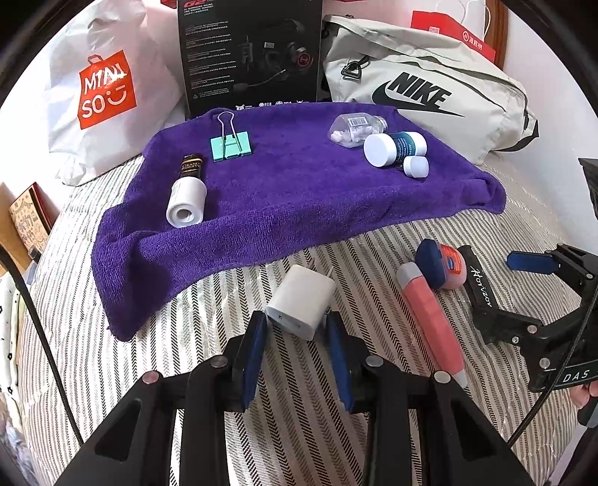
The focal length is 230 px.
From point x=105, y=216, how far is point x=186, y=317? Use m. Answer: 0.088 metres
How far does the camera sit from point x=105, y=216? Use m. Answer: 0.112 metres
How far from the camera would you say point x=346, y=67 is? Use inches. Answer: 10.4 inches
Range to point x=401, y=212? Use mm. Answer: 158 millimetres
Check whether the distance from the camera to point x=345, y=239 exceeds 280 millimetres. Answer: No
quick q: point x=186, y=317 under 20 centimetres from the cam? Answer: Yes
